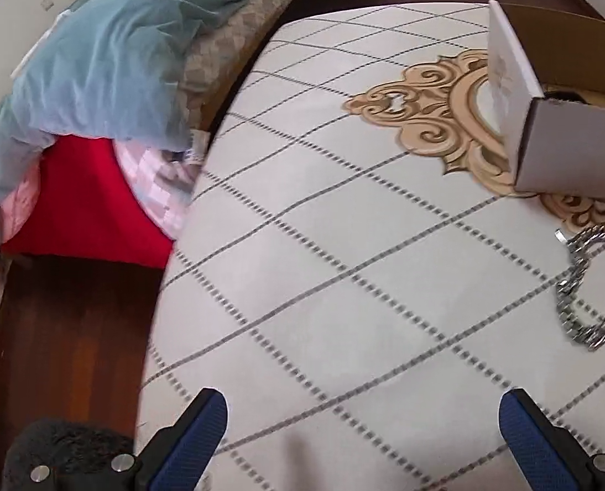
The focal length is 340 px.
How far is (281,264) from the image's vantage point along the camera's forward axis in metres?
0.19

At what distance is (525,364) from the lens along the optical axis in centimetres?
12.1

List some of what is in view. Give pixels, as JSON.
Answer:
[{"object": "blue duvet", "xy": [109, 56]}, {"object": "thick chain", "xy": [599, 294]}]

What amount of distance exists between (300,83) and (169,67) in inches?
6.15

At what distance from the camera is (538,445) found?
6.3cm

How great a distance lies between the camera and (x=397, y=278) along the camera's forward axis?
0.535 ft

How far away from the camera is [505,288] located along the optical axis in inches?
5.54

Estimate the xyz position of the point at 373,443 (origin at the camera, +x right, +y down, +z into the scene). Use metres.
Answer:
(0.029, 0.088, 0.130)

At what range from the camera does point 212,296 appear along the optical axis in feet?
0.65

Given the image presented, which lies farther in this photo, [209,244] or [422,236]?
[209,244]

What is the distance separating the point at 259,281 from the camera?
190 mm

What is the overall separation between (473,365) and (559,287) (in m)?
0.06

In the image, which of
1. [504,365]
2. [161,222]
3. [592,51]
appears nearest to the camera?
[504,365]

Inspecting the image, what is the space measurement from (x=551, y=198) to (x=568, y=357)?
0.09m

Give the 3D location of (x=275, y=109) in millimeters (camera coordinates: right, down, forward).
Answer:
(-25, -113, 266)

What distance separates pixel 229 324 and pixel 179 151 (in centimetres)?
25.9

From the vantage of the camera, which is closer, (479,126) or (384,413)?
(384,413)

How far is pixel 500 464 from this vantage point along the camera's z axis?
104mm
